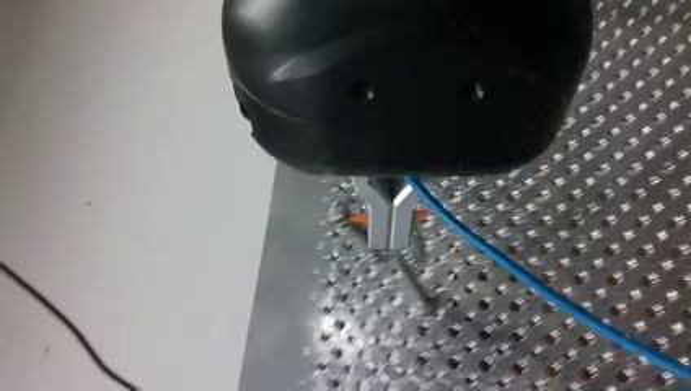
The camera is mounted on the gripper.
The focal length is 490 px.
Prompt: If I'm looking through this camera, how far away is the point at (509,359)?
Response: 32.1cm.

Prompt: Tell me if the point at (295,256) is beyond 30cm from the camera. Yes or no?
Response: Yes.

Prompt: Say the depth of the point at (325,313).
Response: 36.6cm.

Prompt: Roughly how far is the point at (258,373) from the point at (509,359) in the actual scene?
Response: 17.6cm.

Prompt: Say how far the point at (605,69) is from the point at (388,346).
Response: 26.7cm.

